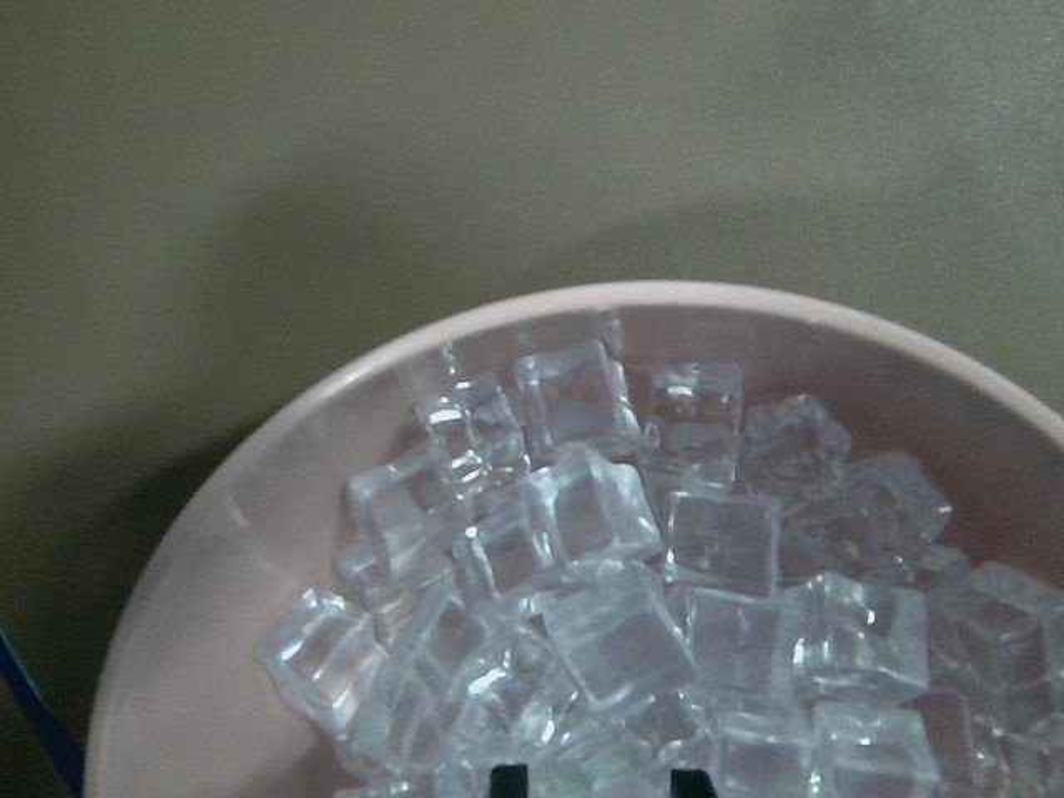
**Which way must the pink bowl near (190, 722) move to reach the ice near (574, 391), left or right?**
right

**Which vertical direction in the frame gets the pink bowl near (190, 722) over to the ice near (574, 391)?**
up

**if the fingers only open to 5 cm, is the ice near (574, 391) narrow enough for them?**
yes

